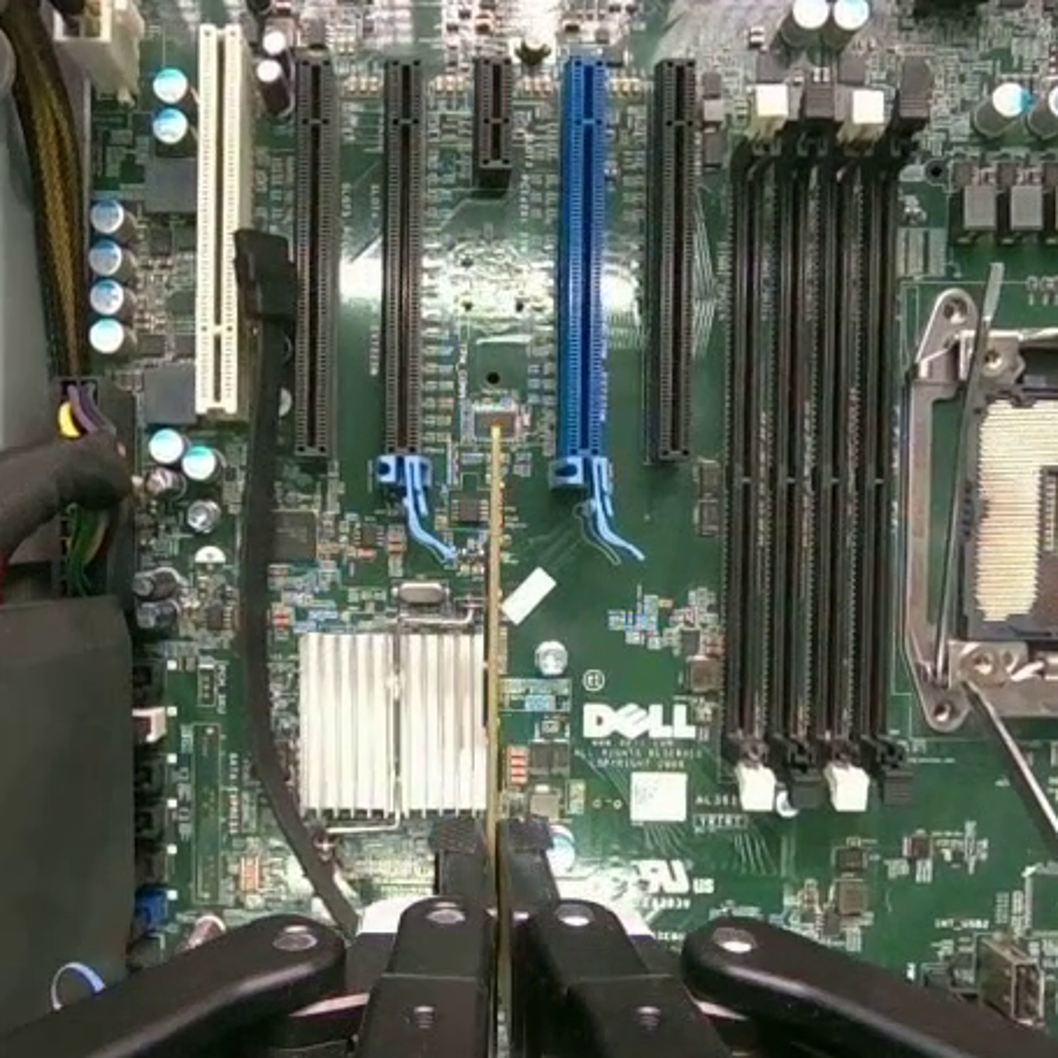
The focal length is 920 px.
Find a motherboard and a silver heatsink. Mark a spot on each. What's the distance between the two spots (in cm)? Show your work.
Motherboard: at (724, 533), depth ≈ 21.5 cm
Silver heatsink: at (394, 745), depth ≈ 20.8 cm
Offset across the image ≈ 9.1 cm
Depth offset = 21.5 - 20.8 = 0.7 cm
Total distance = √(offset across the image² + depth offset²) = √(9.1² + 0.7²) = 9.1 cm
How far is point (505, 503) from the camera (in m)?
0.21
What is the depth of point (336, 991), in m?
0.10
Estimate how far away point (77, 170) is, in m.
0.20
